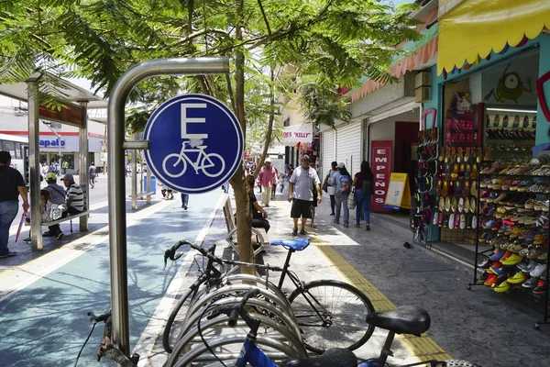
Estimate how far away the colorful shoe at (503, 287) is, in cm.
515.0
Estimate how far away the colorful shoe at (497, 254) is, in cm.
539.8
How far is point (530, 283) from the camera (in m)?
4.836
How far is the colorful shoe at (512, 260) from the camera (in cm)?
506.6
